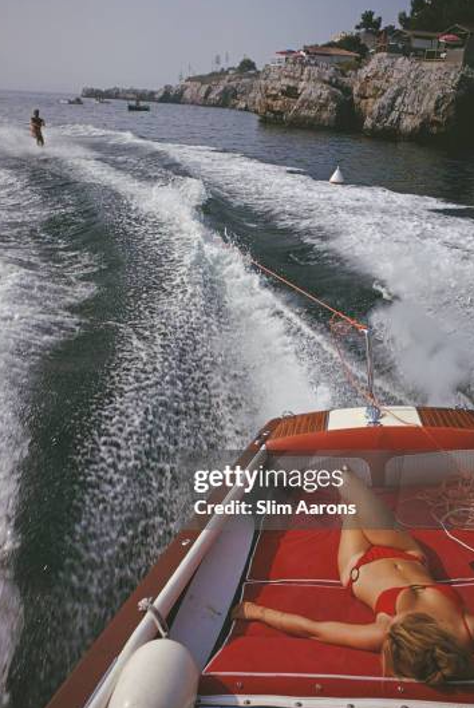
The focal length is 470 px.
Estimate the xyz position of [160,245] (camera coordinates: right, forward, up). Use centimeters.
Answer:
(-120, 738, 169)

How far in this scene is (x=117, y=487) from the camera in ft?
10.9

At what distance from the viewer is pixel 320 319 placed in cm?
570

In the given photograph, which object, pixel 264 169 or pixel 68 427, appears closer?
pixel 68 427

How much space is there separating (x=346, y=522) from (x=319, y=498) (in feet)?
1.86

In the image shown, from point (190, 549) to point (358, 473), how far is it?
1230 millimetres

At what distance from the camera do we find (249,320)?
5.74m

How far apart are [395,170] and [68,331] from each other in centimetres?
1588

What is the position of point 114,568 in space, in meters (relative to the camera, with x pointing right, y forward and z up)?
(-0.74, 2.85, -1.29)

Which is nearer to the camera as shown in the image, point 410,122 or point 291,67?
point 410,122

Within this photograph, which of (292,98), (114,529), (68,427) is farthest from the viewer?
(292,98)

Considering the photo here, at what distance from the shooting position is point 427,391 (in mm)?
4561

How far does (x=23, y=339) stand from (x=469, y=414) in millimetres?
4100

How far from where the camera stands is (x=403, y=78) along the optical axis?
28346 mm

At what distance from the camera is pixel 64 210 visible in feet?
29.6

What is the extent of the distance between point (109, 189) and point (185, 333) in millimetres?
6434

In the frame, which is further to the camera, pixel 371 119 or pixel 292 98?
pixel 292 98

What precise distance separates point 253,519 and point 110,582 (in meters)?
0.92

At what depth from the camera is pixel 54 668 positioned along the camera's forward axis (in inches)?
93.0

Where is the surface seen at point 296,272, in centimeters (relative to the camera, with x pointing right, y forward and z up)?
(87, 692, 120)

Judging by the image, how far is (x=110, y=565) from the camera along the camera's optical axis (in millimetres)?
2859

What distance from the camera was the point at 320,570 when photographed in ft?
7.58

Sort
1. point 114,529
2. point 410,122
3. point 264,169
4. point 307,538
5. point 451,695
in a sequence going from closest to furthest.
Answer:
1. point 451,695
2. point 307,538
3. point 114,529
4. point 264,169
5. point 410,122
